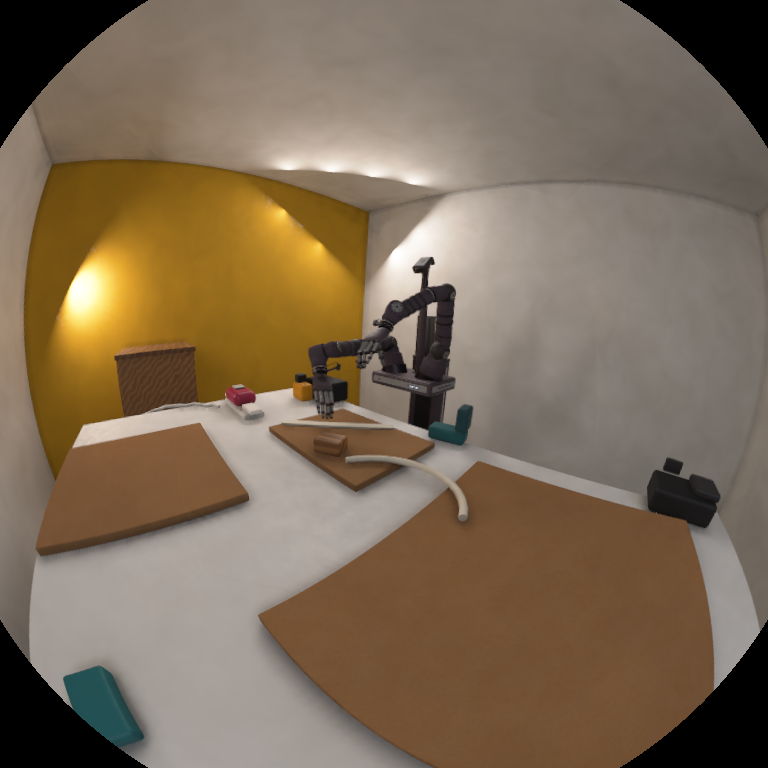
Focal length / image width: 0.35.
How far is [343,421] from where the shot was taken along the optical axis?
3.926 ft

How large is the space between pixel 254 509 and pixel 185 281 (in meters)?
2.071

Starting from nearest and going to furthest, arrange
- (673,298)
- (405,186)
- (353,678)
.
1. (353,678)
2. (673,298)
3. (405,186)

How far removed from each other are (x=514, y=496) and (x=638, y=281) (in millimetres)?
2047

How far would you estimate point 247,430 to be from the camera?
1.062 meters

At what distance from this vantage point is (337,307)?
298.8 centimetres

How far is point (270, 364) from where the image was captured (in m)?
2.507

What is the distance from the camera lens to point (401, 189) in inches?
91.17

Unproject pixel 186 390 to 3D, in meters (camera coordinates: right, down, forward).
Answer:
(-1.296, 0.043, 1.456)

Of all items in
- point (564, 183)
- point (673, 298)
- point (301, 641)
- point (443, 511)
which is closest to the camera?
point (301, 641)

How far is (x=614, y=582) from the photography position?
0.988 ft

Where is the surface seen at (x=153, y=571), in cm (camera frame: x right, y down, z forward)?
(-46.8, 38.1, 31.2)

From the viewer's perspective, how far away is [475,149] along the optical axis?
1.441 metres

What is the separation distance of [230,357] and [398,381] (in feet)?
5.226

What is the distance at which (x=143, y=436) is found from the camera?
78.6 cm

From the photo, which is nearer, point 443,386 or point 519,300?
point 443,386

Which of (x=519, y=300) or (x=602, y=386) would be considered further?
(x=519, y=300)

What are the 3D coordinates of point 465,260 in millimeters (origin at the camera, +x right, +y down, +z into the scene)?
(775, -1174, 2322)

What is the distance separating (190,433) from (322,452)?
0.577 metres

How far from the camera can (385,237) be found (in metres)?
2.902

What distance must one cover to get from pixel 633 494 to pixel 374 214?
3.581 meters

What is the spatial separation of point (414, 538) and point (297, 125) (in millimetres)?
2350

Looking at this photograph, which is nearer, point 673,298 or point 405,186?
point 673,298
